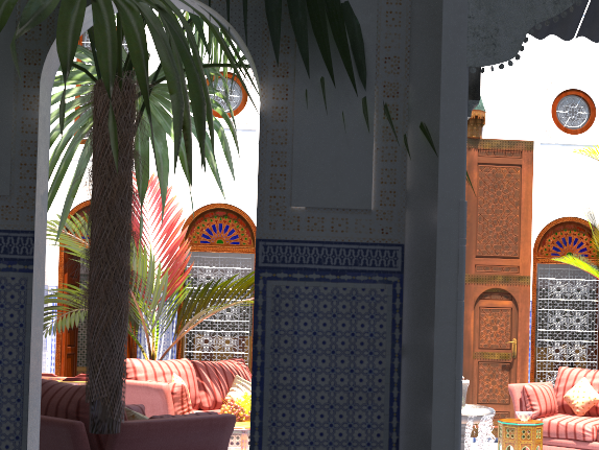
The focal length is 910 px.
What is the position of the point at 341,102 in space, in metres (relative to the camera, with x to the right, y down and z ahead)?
(0.14, -0.39, 2.95)

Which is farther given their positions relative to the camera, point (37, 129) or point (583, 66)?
point (583, 66)

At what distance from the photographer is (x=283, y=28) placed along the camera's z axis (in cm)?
298

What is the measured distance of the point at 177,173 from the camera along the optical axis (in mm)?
7573

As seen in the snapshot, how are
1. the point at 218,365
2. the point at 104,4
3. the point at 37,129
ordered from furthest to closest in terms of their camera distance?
the point at 218,365
the point at 37,129
the point at 104,4

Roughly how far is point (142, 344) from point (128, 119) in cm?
437

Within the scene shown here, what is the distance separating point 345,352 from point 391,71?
2.99ft

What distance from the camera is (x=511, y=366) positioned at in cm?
746

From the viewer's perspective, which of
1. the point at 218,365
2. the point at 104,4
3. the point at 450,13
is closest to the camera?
the point at 104,4

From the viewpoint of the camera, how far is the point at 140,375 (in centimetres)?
599

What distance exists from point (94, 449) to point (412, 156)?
1.65 meters

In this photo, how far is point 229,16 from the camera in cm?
286

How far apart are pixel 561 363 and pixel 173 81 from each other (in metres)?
8.00

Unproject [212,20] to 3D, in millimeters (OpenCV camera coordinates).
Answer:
(-271, -634, 2938)

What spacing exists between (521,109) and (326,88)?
5.16m

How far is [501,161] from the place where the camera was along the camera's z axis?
25.1ft

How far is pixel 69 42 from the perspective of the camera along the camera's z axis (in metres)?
2.38

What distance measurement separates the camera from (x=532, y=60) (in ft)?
25.6

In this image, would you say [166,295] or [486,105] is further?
[486,105]

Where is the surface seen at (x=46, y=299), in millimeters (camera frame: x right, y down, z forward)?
(-1905, 563, 6936)

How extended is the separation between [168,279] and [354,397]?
153 inches

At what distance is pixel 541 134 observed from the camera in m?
7.74

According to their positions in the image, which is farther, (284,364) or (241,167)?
(241,167)
